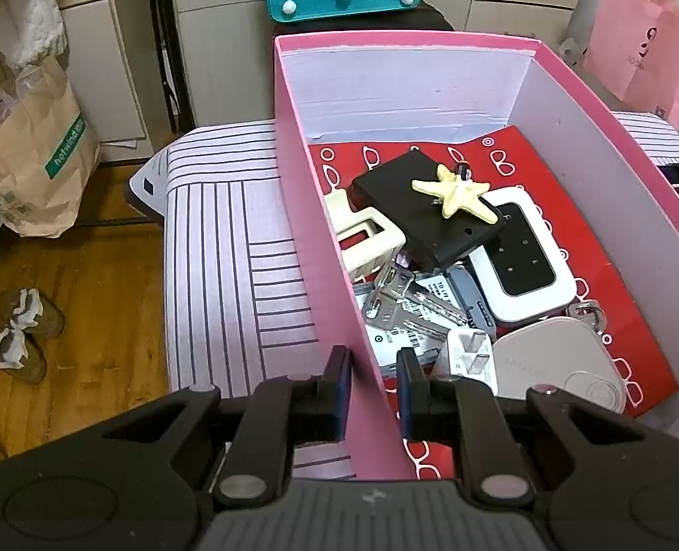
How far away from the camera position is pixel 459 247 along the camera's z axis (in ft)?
0.85

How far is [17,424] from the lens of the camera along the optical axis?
32.31 inches

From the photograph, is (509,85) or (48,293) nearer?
(509,85)

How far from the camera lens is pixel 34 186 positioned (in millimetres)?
797

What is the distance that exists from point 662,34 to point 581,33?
1.260 ft

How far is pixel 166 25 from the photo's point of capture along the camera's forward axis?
0.87m

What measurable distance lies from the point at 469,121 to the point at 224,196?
208 millimetres

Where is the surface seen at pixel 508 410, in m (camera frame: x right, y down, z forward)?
(0.035, 0.029, 0.086)

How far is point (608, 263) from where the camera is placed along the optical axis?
270 mm

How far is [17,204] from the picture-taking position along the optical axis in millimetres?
793

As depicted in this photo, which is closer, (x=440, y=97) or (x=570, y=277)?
(x=570, y=277)

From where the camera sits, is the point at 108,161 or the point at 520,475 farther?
the point at 108,161

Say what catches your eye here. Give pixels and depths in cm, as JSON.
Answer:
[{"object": "yellow starfish", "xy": [458, 193], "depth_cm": 26.7}, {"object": "white plug", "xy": [470, 357], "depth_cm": 20.9}, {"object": "pink box", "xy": [629, 148], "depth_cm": 23.7}, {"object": "beige clip", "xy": [365, 238], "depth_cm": 27.5}]

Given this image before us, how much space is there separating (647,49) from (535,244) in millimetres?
860

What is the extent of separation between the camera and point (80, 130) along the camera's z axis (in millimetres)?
911

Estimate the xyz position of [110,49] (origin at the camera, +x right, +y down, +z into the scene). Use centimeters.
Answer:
(-59.5, -56.5, 92.7)

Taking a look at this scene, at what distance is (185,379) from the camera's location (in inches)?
9.82

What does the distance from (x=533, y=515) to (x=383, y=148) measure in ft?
1.01
